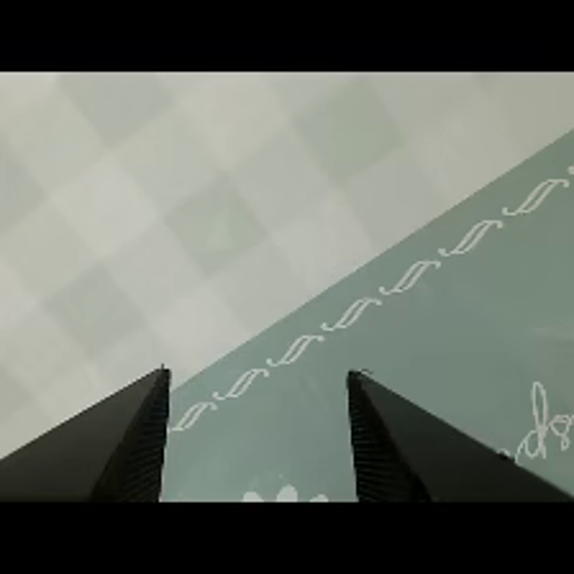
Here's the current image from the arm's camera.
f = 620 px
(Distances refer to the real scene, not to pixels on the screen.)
Euclidean distance the point at column 275, row 290 to the point at column 554, row 142: 15cm.
depth of the point at column 554, row 142: 29cm.
the point at column 383, row 354 camera depth: 33cm.
